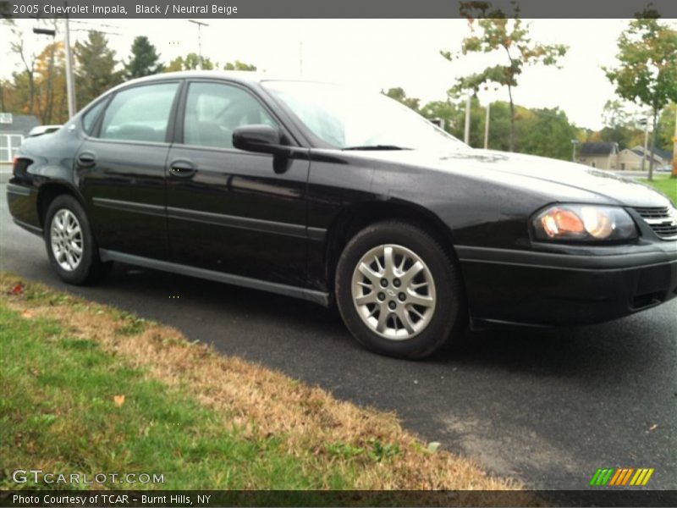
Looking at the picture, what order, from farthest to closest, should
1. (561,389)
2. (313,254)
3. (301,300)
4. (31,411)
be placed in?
(301,300), (313,254), (561,389), (31,411)

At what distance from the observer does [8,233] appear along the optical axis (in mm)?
8305

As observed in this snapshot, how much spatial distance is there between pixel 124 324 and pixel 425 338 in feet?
5.85

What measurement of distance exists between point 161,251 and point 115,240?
51 cm

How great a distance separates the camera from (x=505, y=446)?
268cm

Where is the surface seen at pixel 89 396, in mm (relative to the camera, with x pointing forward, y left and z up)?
(2826, 1004, -575)

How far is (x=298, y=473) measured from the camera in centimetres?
229

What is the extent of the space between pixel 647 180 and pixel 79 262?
95.0 feet

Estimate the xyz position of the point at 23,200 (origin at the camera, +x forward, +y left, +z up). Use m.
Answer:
(5.86, 2.63, 0.45)

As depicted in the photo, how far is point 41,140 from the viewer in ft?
19.0

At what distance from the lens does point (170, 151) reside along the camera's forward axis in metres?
4.66

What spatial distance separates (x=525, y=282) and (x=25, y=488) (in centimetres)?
229

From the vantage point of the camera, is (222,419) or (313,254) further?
(313,254)

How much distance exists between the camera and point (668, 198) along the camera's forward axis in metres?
3.93

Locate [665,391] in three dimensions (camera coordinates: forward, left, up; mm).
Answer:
(3234, -1509, -634)

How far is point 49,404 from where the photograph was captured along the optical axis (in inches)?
106

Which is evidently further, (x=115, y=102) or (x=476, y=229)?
(x=115, y=102)

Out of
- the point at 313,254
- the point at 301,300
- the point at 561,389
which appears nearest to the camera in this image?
the point at 561,389

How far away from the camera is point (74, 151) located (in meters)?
5.36

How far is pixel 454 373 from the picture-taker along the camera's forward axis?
3.51 metres

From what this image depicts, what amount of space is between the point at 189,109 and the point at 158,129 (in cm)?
28

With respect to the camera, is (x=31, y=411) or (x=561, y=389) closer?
(x=31, y=411)

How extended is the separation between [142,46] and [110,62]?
4014mm
